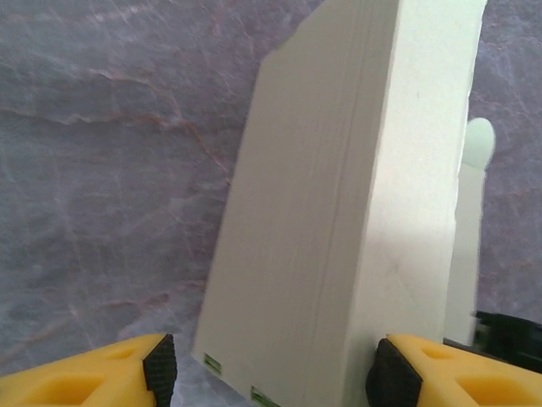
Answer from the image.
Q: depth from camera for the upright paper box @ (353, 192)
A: 10.1 cm.
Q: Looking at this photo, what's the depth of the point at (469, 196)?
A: 26.6 cm.
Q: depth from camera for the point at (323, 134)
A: 12.2 cm.
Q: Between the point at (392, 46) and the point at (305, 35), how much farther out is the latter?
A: 4.7 cm.
